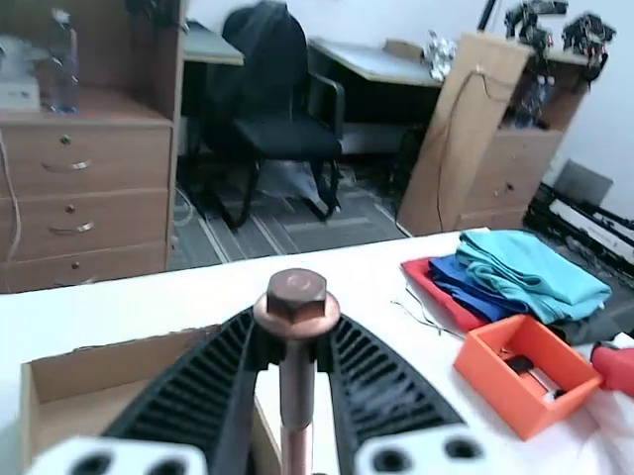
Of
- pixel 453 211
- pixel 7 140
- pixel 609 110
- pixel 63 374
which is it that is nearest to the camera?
pixel 63 374

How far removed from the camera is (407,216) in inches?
102.29

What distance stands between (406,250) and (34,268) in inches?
52.40

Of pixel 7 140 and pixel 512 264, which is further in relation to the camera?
pixel 7 140

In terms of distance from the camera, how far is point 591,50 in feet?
6.768

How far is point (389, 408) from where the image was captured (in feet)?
0.282

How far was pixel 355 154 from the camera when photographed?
3.318 metres

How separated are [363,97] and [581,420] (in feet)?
8.982

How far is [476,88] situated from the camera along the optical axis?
208.7cm

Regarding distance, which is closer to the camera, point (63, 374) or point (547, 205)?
point (63, 374)

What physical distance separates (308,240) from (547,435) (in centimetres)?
183.5

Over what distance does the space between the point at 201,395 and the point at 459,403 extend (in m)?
0.432

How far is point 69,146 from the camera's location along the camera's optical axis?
4.484 feet

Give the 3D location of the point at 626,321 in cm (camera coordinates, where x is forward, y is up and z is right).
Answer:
(223.1, -41.6, 154.1)

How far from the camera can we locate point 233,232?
85.95 inches

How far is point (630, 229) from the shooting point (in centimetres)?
261.5

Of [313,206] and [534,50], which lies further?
[313,206]

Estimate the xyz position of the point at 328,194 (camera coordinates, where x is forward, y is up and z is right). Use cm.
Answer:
(261.4, 25.4, 6.6)

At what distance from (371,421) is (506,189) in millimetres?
2509

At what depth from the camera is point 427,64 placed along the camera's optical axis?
2682mm

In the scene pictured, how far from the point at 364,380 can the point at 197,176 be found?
2646mm

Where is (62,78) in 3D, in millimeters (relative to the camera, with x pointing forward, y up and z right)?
(1352, 480, -766)

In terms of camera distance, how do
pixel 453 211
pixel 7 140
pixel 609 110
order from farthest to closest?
pixel 609 110 → pixel 453 211 → pixel 7 140
